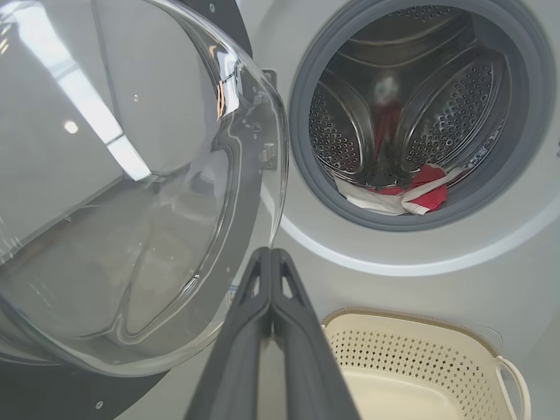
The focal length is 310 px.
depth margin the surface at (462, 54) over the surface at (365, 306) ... 9.0 centimeters
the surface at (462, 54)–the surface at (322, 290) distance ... 55.7 centimeters
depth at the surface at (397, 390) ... 57.3 centimeters
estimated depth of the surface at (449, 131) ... 72.0 centimeters
